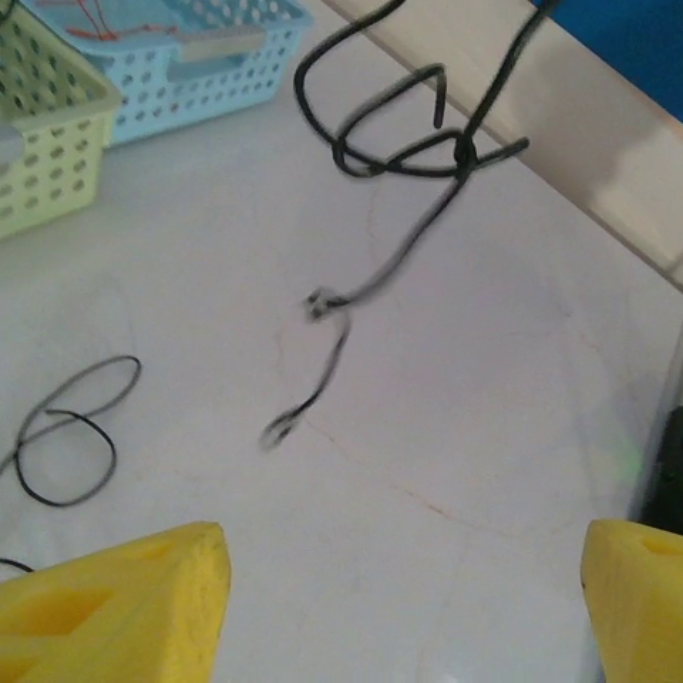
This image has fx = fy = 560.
The pale green basket at (17, 77), compared to the blue basket at (188, 63), appears on the left side in the image.
The vertical direction in the image that takes the gripper toward the pale green basket at (17, 77) is up.
